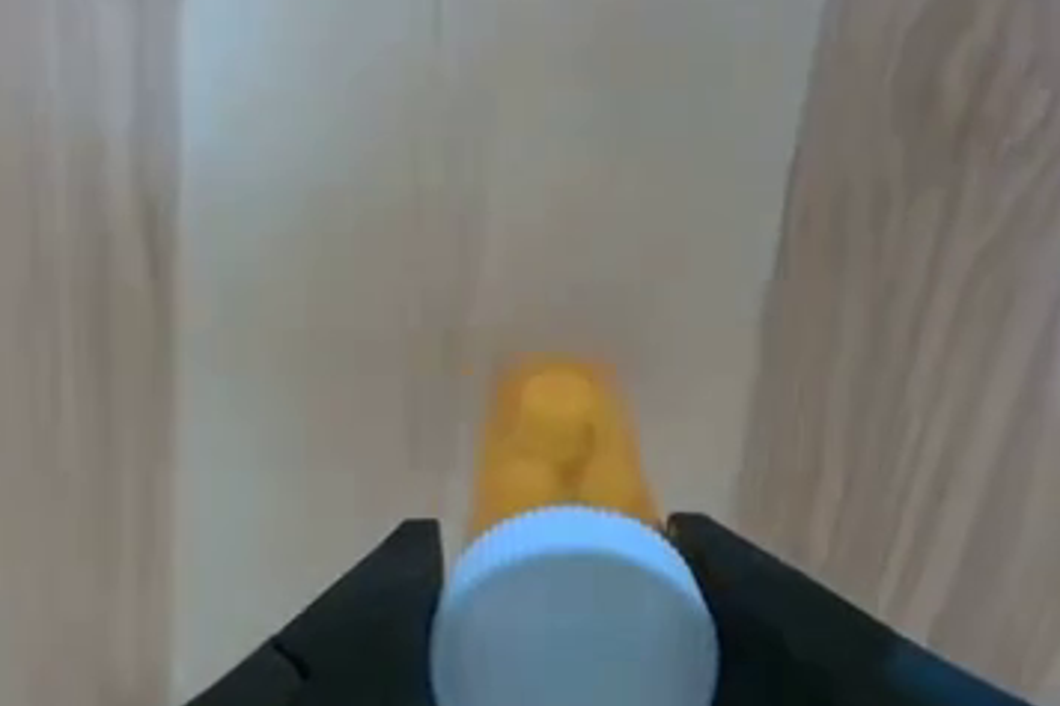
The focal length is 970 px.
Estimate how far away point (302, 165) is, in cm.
13.6
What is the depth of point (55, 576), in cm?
15.7
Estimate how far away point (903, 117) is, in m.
0.136
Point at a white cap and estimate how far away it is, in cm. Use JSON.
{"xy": [573, 635], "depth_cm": 8.2}
